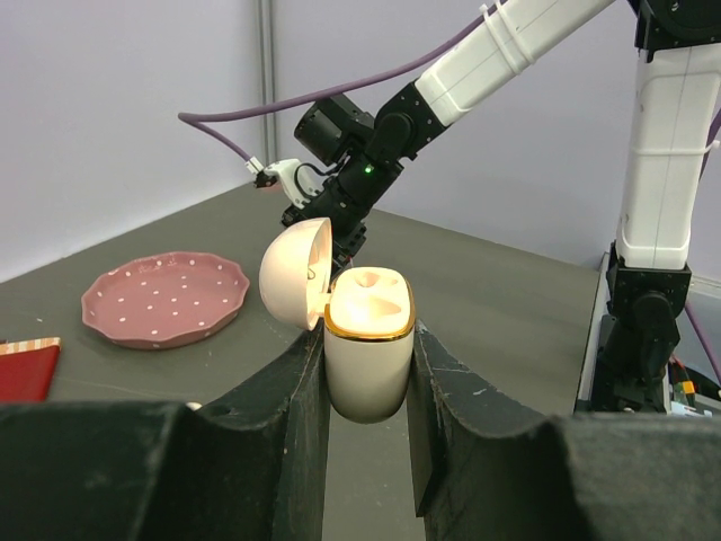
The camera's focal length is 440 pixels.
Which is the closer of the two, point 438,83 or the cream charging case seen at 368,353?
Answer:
cream charging case seen at 368,353
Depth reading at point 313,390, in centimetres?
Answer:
9
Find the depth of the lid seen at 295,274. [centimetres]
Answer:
10
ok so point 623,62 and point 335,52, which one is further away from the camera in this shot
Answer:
point 335,52
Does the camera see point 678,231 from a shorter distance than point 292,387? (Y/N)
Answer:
N
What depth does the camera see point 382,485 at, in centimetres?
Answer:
37
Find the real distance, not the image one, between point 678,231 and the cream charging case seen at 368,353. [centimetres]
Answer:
42
